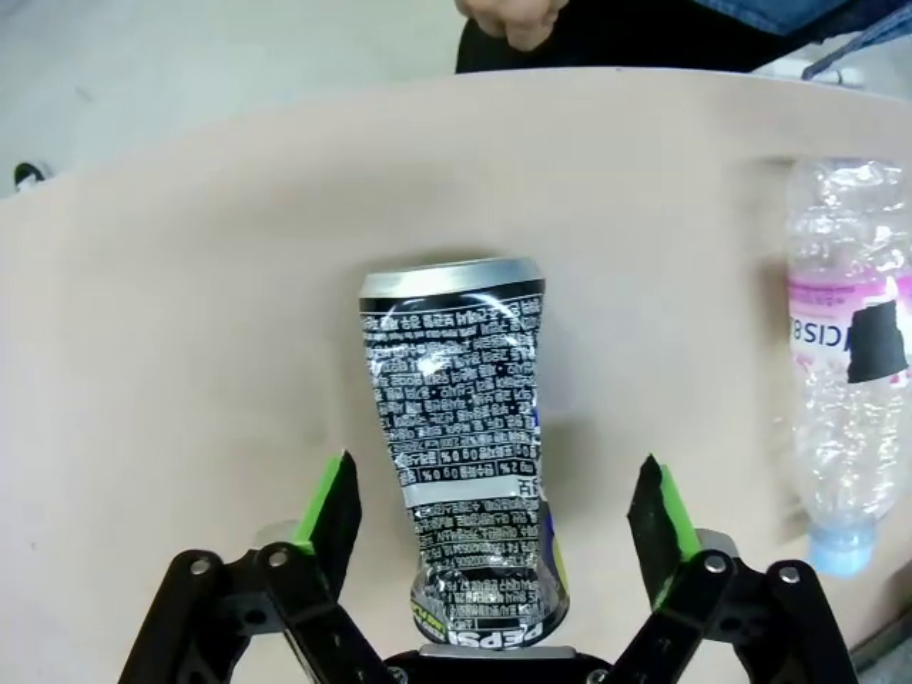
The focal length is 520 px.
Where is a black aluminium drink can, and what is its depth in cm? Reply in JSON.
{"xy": [456, 413], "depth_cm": 12.3}
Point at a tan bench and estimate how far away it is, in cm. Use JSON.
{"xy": [173, 358], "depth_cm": 15.7}
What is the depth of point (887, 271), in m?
0.128
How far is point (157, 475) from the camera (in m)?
0.162
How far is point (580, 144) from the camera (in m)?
0.160
